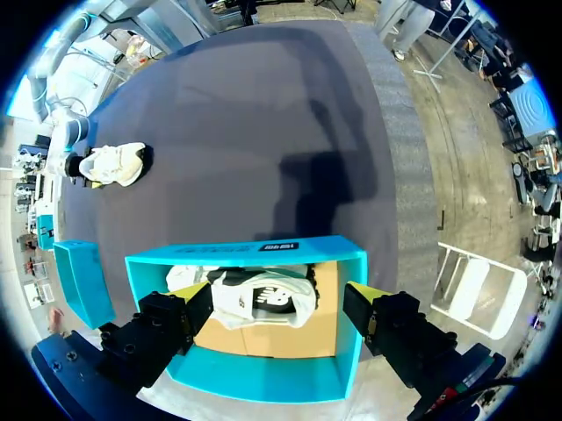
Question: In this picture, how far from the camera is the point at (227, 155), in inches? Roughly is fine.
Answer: About 14 in.

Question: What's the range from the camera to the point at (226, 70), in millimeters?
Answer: About 351 mm.

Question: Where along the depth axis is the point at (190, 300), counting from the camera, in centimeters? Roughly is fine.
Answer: About 8 cm.

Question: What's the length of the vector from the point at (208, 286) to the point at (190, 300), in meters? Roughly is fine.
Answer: About 0.03 m.

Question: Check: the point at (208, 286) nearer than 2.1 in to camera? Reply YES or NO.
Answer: NO.

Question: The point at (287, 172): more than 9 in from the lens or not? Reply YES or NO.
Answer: YES.

